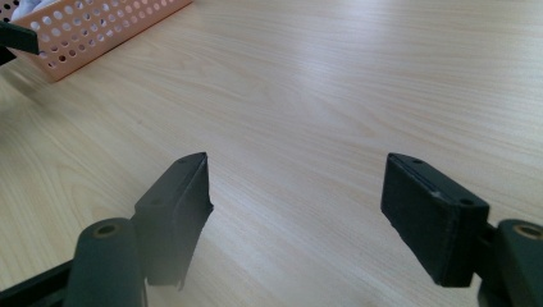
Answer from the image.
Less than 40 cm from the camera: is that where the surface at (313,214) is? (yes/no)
Yes
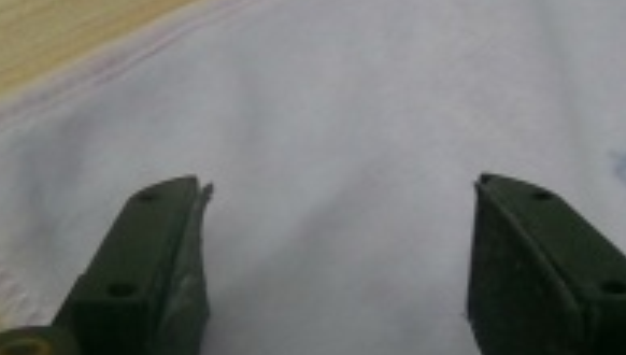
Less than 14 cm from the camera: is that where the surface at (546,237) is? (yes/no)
Yes
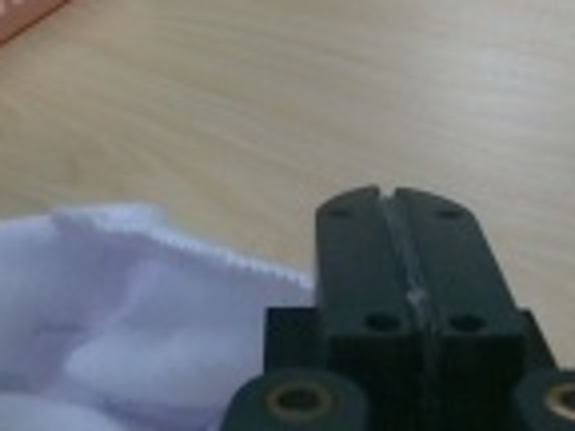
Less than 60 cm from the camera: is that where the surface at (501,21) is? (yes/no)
Yes
